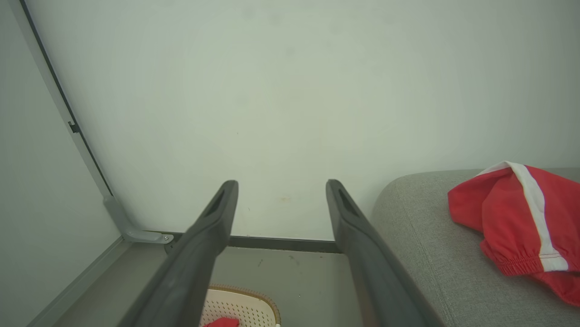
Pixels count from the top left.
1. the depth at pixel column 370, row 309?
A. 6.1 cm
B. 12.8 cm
A.
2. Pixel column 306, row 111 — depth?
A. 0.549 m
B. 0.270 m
A.
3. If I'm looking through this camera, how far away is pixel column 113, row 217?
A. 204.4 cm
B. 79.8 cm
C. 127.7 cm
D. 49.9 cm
B.
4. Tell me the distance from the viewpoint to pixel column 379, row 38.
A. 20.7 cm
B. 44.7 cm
B.
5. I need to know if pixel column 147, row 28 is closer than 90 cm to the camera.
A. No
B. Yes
B.
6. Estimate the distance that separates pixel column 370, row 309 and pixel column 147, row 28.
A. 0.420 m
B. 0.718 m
B.
